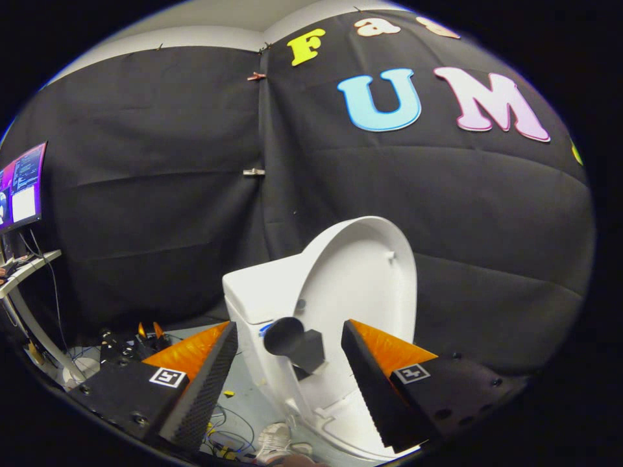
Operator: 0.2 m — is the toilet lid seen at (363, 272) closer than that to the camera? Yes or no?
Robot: no
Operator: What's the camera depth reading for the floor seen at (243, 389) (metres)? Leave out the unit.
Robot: 0.545
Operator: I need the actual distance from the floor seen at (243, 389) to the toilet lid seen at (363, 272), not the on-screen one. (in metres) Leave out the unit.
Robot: 0.696
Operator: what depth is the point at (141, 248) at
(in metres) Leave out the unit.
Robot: 0.724
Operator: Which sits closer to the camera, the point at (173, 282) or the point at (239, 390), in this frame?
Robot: point at (239, 390)
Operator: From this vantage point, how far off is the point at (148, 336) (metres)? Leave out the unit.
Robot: 0.738
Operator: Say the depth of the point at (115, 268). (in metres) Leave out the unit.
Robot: 0.642
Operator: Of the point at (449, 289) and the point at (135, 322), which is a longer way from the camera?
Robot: point at (135, 322)
